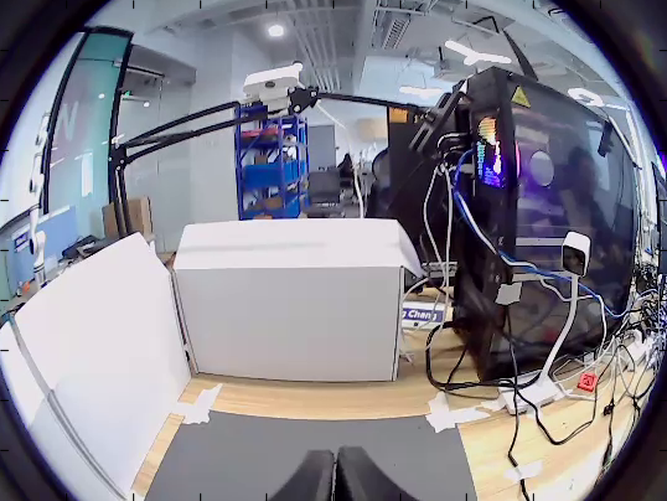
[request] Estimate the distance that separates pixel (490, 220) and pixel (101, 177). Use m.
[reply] 2.96 m
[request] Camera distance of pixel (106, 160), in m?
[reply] 2.30 m
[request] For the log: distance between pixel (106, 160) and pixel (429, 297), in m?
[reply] 2.86 m
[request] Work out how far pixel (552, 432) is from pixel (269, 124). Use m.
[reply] 4.65 m
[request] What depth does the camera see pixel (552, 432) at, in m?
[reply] 0.31 m
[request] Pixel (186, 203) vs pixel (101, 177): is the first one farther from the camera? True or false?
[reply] true
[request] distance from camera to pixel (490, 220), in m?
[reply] 0.47 m
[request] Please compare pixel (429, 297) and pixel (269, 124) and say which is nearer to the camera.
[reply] pixel (429, 297)
